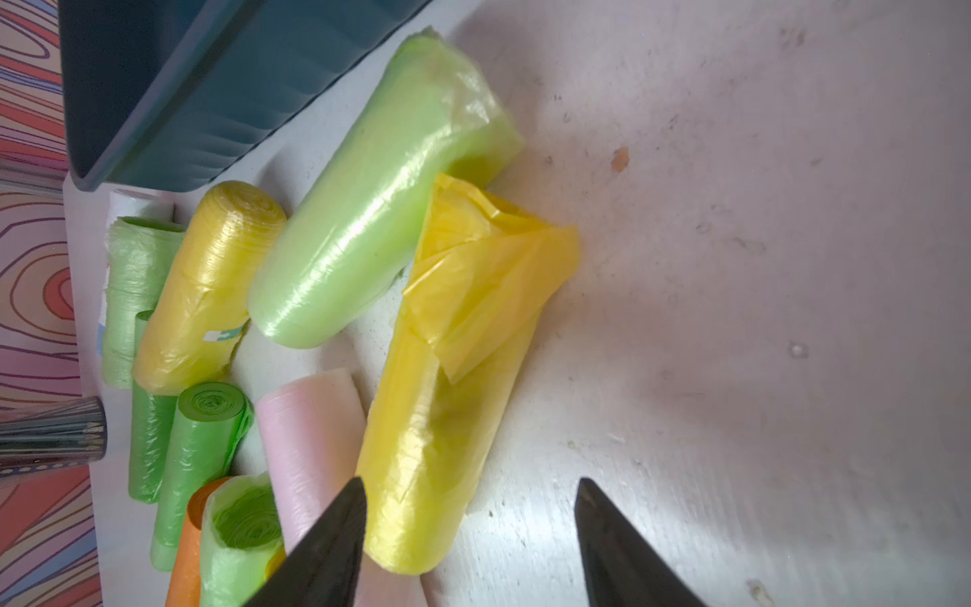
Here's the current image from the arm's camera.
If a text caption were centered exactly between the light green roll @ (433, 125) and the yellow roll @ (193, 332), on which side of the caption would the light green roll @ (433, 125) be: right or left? right
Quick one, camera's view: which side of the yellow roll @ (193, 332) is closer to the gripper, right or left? right
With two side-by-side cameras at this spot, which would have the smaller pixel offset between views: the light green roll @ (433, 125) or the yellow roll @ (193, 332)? the yellow roll
